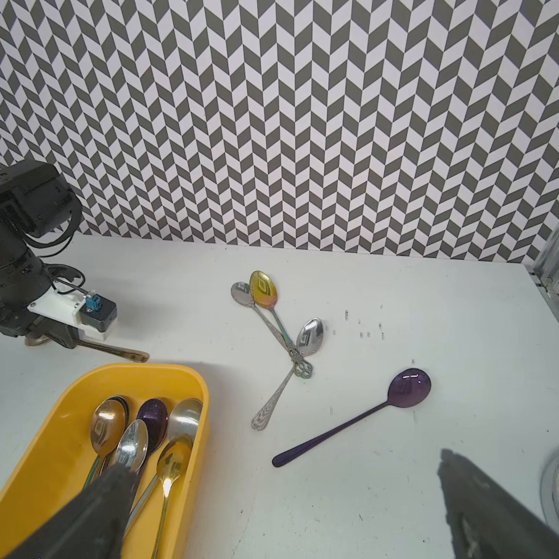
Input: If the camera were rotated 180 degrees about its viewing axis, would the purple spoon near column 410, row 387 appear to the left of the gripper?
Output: yes
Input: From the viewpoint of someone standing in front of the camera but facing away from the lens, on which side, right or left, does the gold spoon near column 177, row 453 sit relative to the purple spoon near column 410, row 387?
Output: left
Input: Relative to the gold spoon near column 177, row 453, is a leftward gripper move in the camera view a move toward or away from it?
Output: toward
